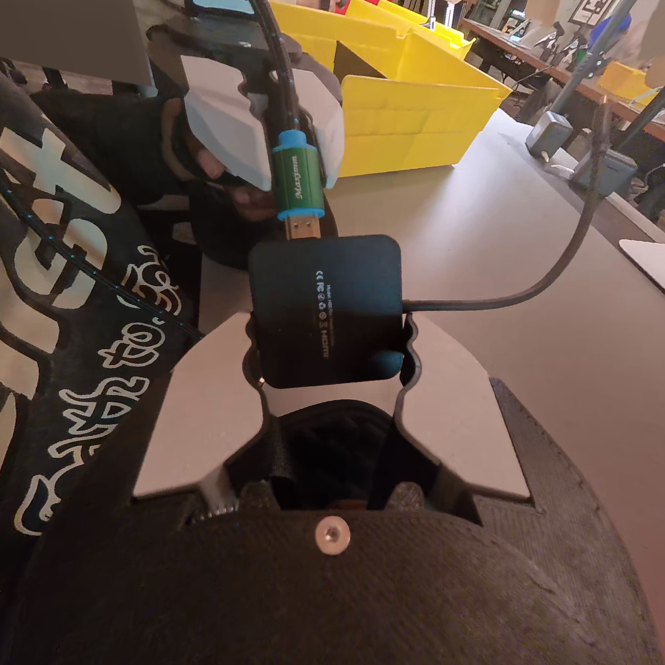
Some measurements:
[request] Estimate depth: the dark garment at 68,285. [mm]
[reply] About 172 mm.
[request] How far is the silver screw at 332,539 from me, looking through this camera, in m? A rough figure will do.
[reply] About 0.05 m.
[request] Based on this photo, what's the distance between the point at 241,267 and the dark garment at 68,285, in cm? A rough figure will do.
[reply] About 11 cm.
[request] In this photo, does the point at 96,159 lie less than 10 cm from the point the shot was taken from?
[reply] No.
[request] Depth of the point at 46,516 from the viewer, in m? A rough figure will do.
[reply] About 0.14 m.
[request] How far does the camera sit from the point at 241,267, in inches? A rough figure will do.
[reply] About 9 in.
